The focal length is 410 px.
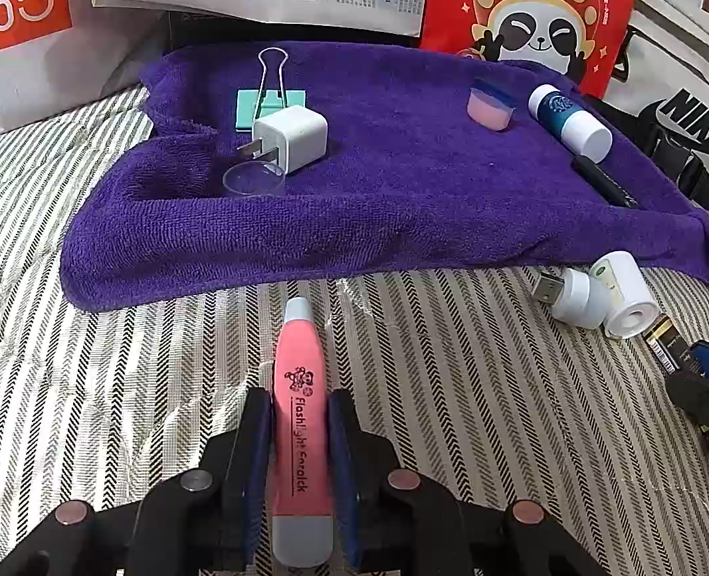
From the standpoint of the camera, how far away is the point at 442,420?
13.0 centimetres

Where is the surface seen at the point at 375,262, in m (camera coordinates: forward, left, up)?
(0.160, -0.008, 0.010)

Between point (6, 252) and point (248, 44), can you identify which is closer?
point (6, 252)

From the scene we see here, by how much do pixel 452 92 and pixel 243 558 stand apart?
33.7 centimetres

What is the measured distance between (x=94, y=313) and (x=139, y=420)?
0.169 ft

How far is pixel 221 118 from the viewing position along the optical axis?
0.229m

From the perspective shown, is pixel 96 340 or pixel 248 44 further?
pixel 248 44

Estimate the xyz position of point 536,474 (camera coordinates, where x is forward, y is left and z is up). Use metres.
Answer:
(0.120, -0.065, -0.062)

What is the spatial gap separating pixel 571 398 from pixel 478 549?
0.328ft

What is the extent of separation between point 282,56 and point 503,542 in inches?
12.08

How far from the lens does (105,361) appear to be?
0.405 feet

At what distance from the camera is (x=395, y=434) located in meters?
0.125

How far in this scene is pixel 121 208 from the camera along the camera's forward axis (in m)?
0.120

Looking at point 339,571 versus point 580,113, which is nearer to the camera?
point 339,571

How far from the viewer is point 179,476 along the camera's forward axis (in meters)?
0.072

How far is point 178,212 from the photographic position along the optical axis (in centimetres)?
12.4

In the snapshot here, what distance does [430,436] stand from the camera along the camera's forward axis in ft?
0.412
